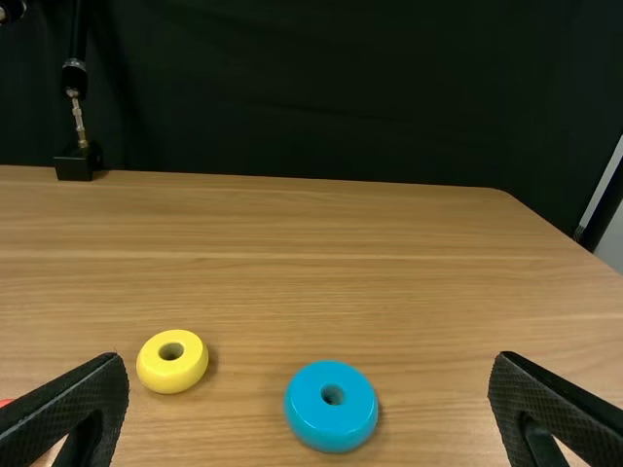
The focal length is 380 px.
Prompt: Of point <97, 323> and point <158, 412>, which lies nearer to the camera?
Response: point <158, 412>

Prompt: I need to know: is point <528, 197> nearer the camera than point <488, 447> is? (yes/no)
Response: no

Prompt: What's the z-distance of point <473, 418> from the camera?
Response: about 26.8 cm

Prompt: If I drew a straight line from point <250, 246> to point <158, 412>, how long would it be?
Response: about 21.7 cm

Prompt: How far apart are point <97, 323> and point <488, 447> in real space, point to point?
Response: about 30.8 cm

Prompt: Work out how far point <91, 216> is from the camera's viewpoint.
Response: about 45.8 cm

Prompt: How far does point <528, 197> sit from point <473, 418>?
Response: about 64.3 cm

